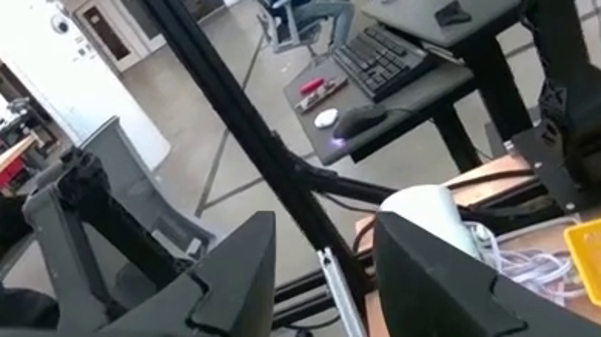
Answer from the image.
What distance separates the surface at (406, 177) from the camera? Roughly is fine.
2.37 m
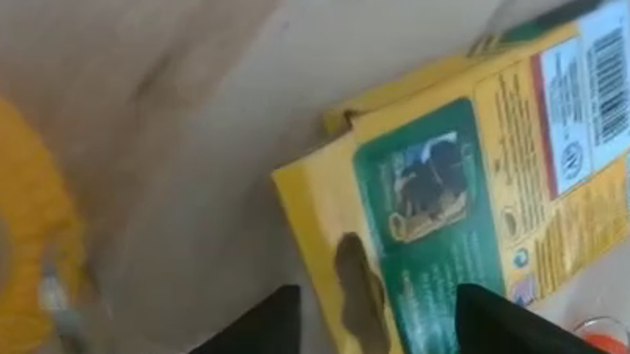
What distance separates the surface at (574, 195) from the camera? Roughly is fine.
0.13 m
